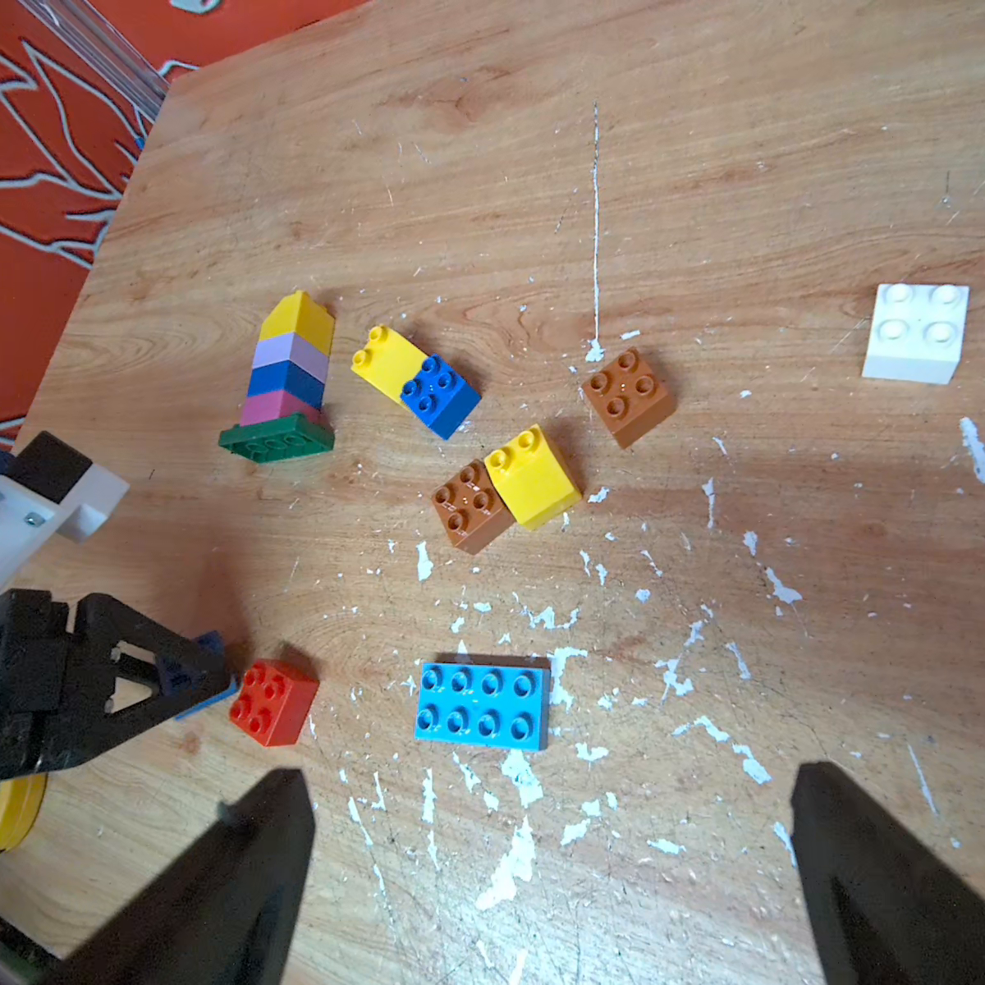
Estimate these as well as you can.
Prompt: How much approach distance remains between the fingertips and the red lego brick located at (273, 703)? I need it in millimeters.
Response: The red lego brick located at (273, 703) is 143 mm ahead.

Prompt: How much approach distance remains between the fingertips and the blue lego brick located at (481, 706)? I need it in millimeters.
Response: The blue lego brick located at (481, 706) is 120 mm ahead.

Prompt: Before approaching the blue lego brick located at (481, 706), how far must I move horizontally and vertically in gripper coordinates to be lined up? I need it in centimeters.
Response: Aligning the claw with the blue lego brick located at (481, 706) in the end effector's frame takes 3.3 cm to the left and 11.1 cm down.

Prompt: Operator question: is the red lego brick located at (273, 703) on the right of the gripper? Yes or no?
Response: No

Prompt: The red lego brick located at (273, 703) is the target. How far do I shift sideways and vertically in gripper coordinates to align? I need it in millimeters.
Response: Aligning the claw with the red lego brick located at (273, 703) in the gripper frame takes 144 mm to the left and 135 mm down.

